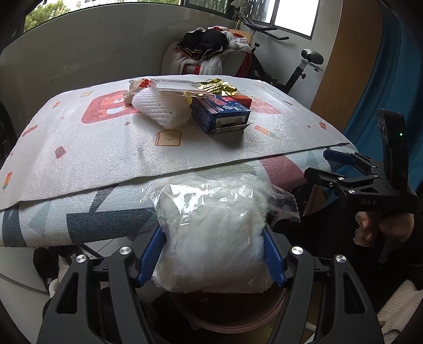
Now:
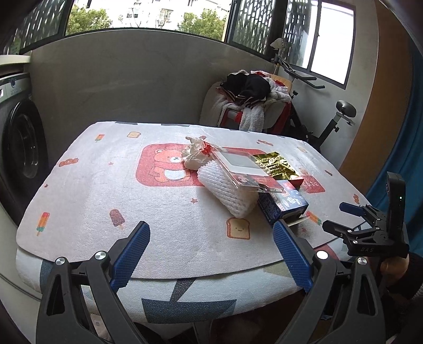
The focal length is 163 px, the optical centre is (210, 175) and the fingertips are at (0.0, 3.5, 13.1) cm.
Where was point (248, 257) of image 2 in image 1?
[175, 161]
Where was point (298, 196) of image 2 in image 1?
[238, 105]
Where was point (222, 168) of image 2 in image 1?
[152, 89]
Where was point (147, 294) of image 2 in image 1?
[71, 208]
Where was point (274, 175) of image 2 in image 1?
[212, 92]
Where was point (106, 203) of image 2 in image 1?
[54, 145]
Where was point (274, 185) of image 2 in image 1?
[206, 94]
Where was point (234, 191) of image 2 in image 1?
[160, 102]
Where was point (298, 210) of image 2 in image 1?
[237, 116]
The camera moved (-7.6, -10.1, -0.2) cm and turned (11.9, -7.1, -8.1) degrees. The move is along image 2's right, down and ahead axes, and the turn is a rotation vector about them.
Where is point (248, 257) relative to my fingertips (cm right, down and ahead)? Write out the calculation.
Same point in image 1: (175, 161)
Lens distortion: too large to triangulate
Depth: about 21.8 cm
Right of the camera: about 5.7 cm
Down from the camera: about 12.2 cm
Offset = (right, down, depth) - fingertips = (5.7, 12.2, 21.8) - (0.0, 3.5, 13.1) = (5.7, 8.7, 8.7) cm
Between the fingers? no
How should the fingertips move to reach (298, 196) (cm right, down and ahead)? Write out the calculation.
Same point in image 1: (238, 105)
Lens distortion: too large to triangulate
Depth: about 29.1 cm
Right of the camera: about 17.7 cm
Down from the camera: about 4.1 cm
Offset = (right, down, depth) - fingertips = (17.7, 4.1, 29.1) - (0.0, 3.5, 13.1) = (17.7, 0.6, 16.0) cm
Between the fingers? no
